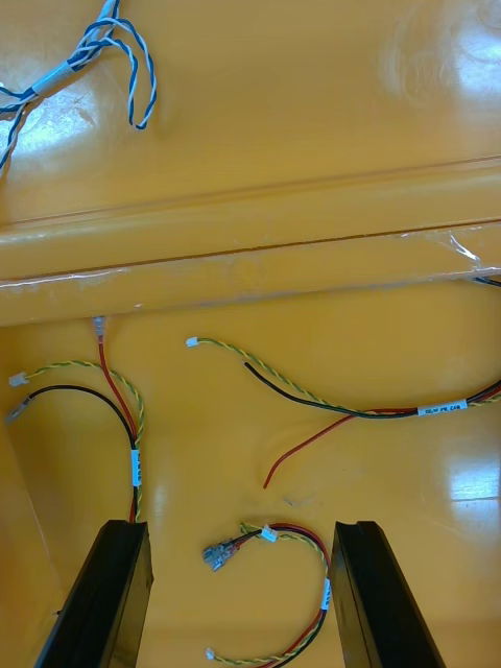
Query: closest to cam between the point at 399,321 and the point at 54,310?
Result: point at 54,310
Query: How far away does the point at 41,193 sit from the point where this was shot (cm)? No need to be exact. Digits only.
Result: 19
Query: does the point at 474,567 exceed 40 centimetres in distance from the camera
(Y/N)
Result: N.
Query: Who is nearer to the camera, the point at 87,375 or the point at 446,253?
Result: point at 446,253
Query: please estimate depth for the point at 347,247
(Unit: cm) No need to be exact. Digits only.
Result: 13
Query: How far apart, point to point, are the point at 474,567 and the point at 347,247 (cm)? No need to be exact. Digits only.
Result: 22
